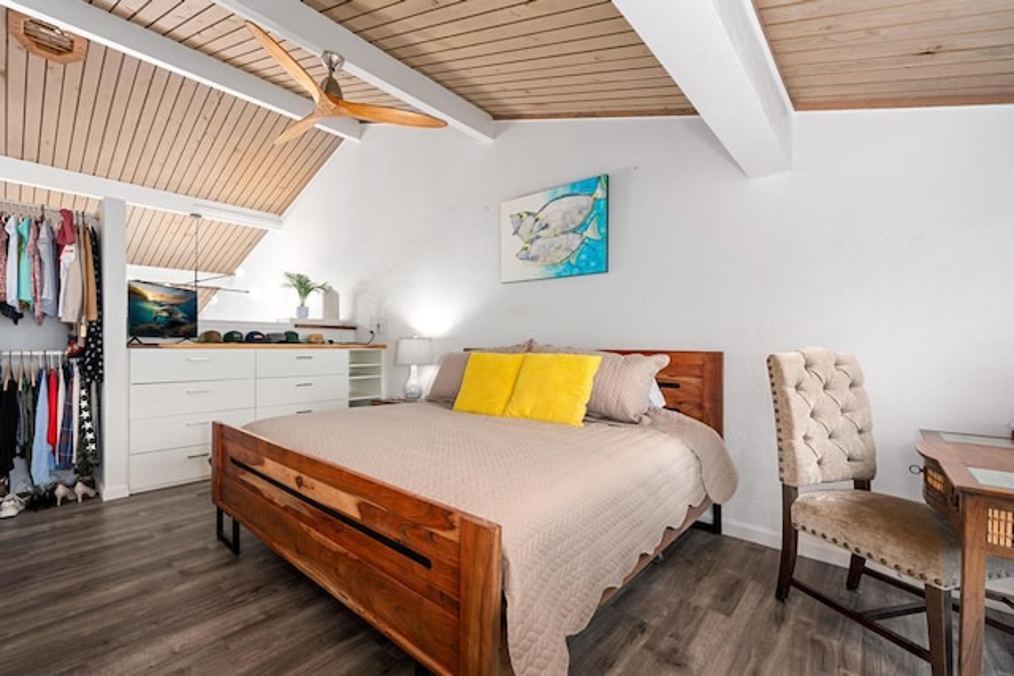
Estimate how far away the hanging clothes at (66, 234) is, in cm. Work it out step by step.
Endpoints: (61, 208), (61, 254)
Actual span ≈ 29.2 cm
Span in pixels = 254 − 208 = 46 px
Focal length ≈ 450 px
Depth = focal length × actual span / span in pixels = 450 × 29.2 / 46 = 285.7 cm
